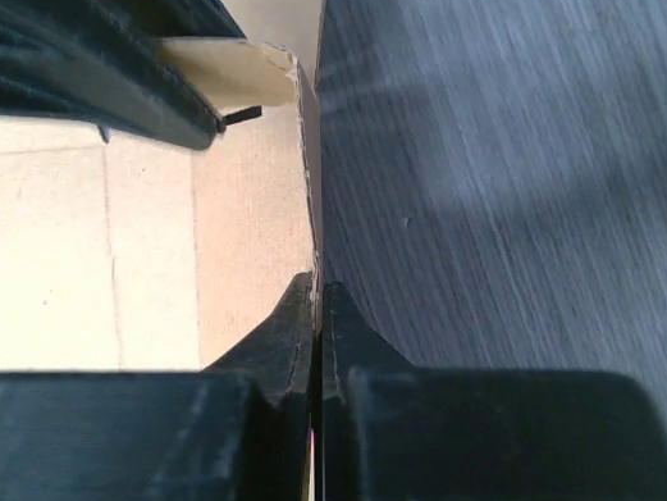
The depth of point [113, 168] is 21.4 cm.
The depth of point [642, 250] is 16.6 cm.
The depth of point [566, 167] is 17.1 cm.
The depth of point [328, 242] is 20.4 cm.
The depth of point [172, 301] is 22.4 cm.
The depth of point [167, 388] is 3.4 cm.
